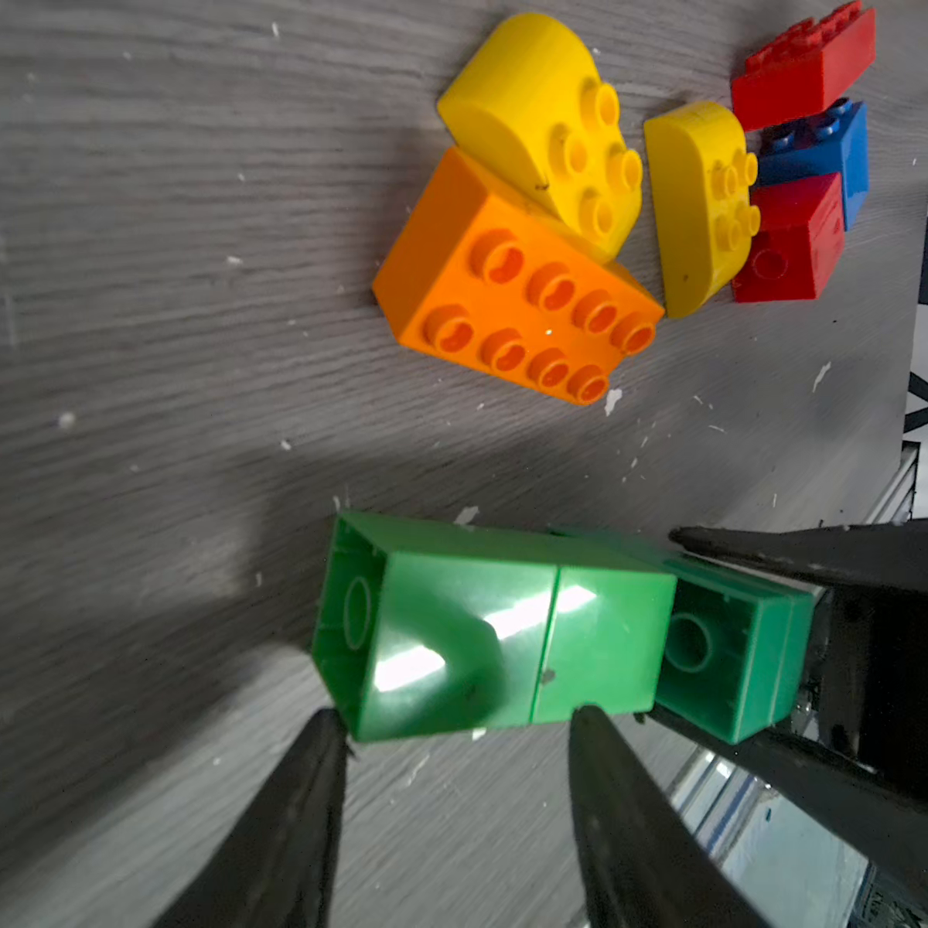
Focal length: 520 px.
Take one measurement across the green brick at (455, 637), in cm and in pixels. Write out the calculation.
Real size ≈ 7.9 cm
Endpoints: (318, 621), (660, 661)
Size in pixels = √((660 − 318)² + (661 − 621)²) = 344 px
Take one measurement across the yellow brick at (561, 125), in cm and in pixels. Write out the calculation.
Real size ≈ 5.0 cm
Endpoints: (473, 56), (639, 187)
Size in pixels = √((639 − 473)² + (187 − 56)²) = 211 px
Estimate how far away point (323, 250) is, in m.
0.103
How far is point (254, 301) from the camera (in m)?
0.095
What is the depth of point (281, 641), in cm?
10.8
